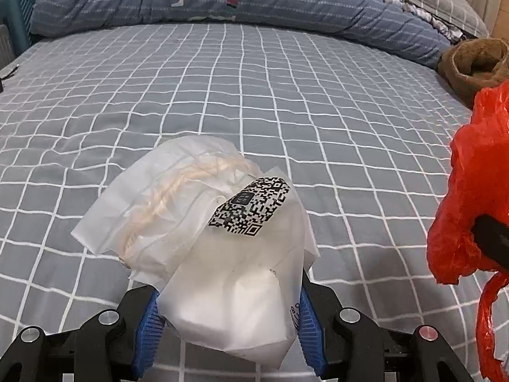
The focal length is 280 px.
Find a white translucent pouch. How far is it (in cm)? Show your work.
Location: (226, 278)
Edges: (160, 311), (286, 177)
Size in pixels = sqrt((286 - 160)**2 + (311 - 177)**2) = 184 px
True size ~ 6.5 cm
Distance = focal length * true size / size in pixels = 280 * 6.5 / 184 = 9.9 cm
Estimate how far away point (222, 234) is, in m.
0.092
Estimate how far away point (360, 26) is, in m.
0.680
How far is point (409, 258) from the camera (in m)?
0.219
